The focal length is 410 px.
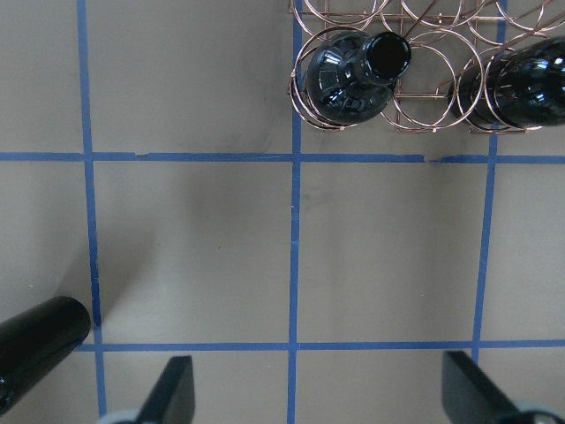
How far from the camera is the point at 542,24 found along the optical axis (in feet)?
1.532

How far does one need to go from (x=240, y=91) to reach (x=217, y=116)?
39 millimetres

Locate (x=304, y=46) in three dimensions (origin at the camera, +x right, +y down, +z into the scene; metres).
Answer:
(0.017, -0.174, 0.435)

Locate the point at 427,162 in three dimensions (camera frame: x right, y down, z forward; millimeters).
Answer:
(169, -57, 493)

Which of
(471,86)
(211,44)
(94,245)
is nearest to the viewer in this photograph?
(471,86)

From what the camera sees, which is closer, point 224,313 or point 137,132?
point 137,132

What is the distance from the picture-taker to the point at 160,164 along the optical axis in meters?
0.483

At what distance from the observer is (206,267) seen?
0.503m

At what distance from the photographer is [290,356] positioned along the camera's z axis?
52.5cm

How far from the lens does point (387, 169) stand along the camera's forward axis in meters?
0.493

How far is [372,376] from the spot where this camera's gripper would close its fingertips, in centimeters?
41.8

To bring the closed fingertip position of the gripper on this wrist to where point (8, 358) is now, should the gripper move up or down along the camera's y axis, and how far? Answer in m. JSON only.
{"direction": "down", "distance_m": 0.070}

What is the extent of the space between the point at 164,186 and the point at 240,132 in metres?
0.111

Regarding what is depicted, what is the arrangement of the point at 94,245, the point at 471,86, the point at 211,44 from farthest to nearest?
the point at 94,245
the point at 211,44
the point at 471,86

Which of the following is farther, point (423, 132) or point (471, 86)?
point (423, 132)

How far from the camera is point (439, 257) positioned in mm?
512

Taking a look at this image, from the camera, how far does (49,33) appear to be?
456mm

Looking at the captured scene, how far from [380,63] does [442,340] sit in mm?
420

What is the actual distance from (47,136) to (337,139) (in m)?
0.339

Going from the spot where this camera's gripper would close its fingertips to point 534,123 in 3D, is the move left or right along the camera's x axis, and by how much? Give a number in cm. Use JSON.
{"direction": "right", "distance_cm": 20.1}

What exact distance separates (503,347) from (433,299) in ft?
0.391

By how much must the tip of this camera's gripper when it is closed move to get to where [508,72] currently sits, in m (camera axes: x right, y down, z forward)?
(0.183, -0.180, 0.198)

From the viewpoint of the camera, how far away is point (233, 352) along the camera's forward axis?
1.711 ft

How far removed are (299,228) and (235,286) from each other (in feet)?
0.357

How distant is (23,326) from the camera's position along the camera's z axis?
0.397 m

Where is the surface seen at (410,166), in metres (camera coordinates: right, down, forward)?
(0.149, -0.052, 0.493)
